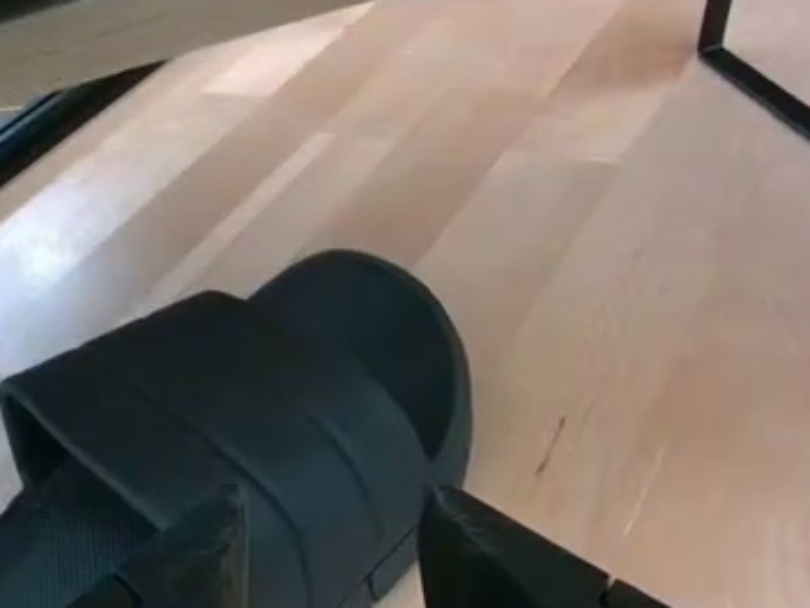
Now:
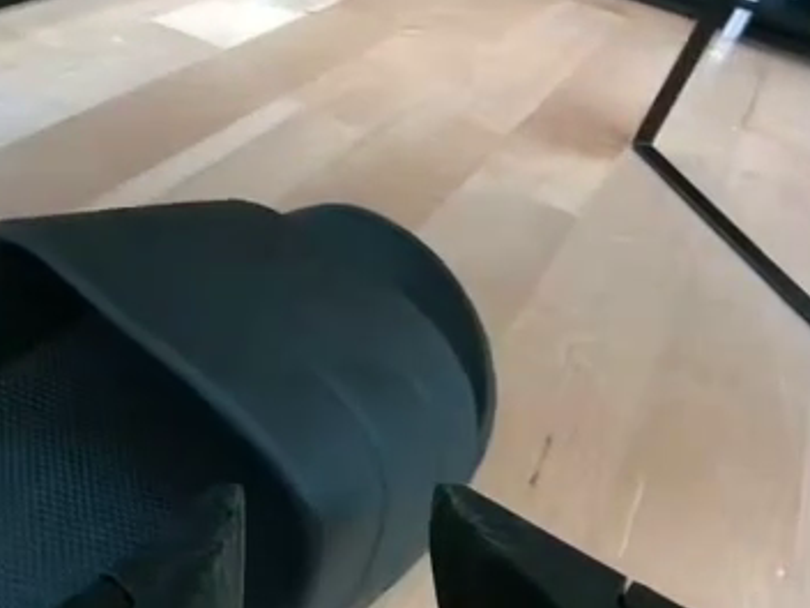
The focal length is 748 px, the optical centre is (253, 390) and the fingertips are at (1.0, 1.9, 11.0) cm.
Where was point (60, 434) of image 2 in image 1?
[100, 516]
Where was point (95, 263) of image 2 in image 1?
[62, 408]
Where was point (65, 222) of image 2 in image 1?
[48, 364]
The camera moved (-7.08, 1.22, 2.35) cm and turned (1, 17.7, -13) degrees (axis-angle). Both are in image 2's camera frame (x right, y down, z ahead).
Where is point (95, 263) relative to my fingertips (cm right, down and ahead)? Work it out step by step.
Same point in image 1: (62, 408)
Lens distortion: small
Without the rotation = (62, 408) rotated by (-1, -17.7, 13) degrees = (-213, 346)
Parallax in x = -213 - 95 = -308 px
Pixels from centre = -213 - 253 = -466 px
Depth = (focal length * move right - pixels from centre * move ahead) / parallax = (748 * (-7.08) - (-466) * 2.35) / (-308) = (-5295.84 - (-1095.1)) / (-308) = -4200.74 / (-308) = 13.6 cm
Right of the camera = (x - centre x) * depth / focal length = (95 - 253) * 13.6 / 748 = -2.9 cm
Down from the camera = (y - centre y) * depth / focal length = (263 - 390) * 13.6 / 748 = -2.3 cm
Offset = (right, down, depth) - fingertips = (-2.9, -2.3, 13.6) - (1.0, 1.9, 11.0) = (-3.9, -4.2, 2.6) cm
Between the fingers? no
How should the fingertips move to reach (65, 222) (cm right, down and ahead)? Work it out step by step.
Same point in image 1: (48, 364)
Lens distortion: small
Without the rotation = (48, 364) rotated by (-1, -17.7, 13) degrees = (-218, 293)
Parallax in x = -218 - 65 = -283 px
Pixels from centre = -218 - 253 = -471 px
Depth = (focal length * move right - pixels from centre * move ahead) / parallax = (748 * (-7.08) - (-471) * 2.35) / (-283) = (-5295.84 - (-1106.85)) / (-283) = -4188.99 / (-283) = 14.8 cm
Right of the camera = (x - centre x) * depth / focal length = (65 - 253) * 14.8 / 748 = -3.7 cm
Down from the camera = (y - centre y) * depth / focal length = (222 - 390) * 14.8 / 748 = -3.3 cm
Offset = (right, down, depth) - fingertips = (-3.7, -3.3, 14.8) - (1.0, 1.9, 11.0) = (-4.7, -5.2, 3.8) cm
Between the fingers? no
